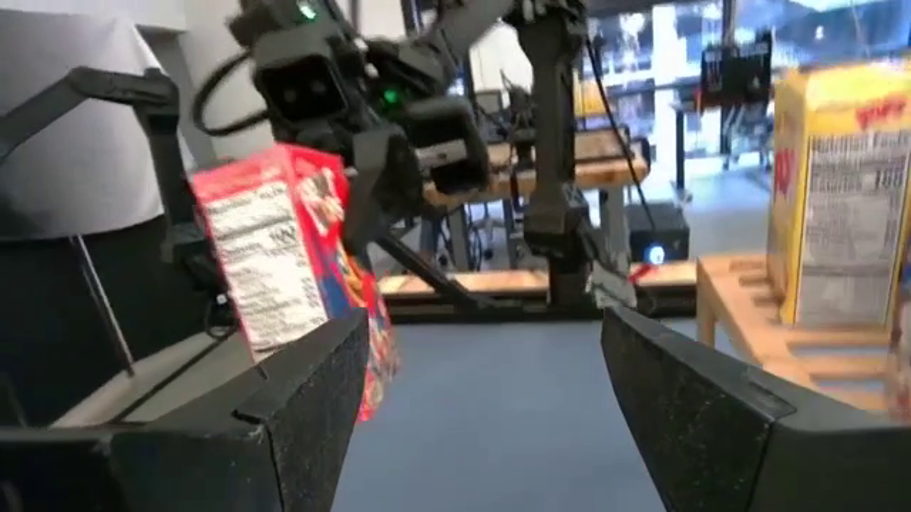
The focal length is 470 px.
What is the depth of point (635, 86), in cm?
380.6
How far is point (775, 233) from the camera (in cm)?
26.1
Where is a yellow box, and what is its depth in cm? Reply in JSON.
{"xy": [843, 108], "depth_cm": 19.6}
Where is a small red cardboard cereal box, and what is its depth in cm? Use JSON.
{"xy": [274, 196], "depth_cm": 18.4}
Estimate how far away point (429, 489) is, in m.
0.39
